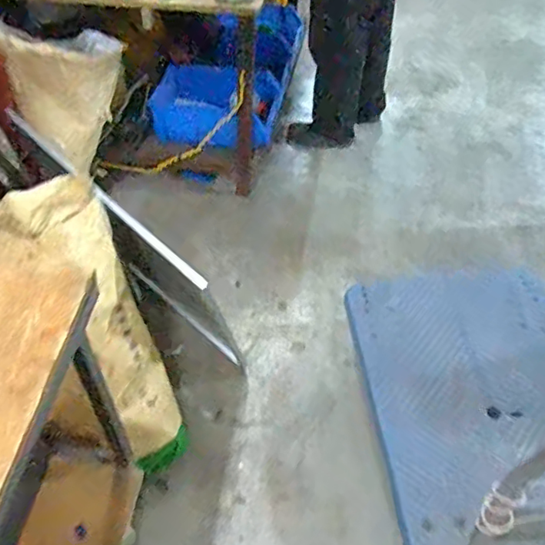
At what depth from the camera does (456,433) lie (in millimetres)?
1449

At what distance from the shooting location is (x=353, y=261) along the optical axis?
2.13 m

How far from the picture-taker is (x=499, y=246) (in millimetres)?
2108

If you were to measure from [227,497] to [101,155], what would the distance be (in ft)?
4.54

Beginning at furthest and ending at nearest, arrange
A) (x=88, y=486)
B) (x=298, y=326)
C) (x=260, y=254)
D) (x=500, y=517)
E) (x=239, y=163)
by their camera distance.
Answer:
(x=239, y=163) > (x=260, y=254) > (x=298, y=326) > (x=88, y=486) > (x=500, y=517)

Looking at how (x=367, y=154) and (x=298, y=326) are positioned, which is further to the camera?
(x=367, y=154)

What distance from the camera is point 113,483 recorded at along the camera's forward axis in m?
1.25

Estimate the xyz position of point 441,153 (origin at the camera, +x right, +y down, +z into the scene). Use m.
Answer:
(0.738, -0.520, 2.515)

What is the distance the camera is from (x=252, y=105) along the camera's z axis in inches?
82.22

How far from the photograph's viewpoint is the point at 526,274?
1775 millimetres

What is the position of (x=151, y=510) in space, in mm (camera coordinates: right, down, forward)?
(-325, 639, 1471)

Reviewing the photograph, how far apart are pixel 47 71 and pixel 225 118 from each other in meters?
0.65

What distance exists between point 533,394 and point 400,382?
334 mm

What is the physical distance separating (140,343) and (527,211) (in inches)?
64.70

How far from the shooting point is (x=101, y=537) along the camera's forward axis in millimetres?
1150

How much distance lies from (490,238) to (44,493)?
67.74 inches

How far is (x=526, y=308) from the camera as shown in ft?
5.35

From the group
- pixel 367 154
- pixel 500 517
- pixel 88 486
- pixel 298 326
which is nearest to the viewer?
pixel 500 517

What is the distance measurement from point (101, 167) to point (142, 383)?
1.10 m

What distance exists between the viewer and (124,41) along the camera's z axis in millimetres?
1882

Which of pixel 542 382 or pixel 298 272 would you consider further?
pixel 298 272

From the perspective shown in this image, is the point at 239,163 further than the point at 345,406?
Yes

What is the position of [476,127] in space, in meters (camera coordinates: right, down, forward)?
(0.930, -0.661, 2.634)
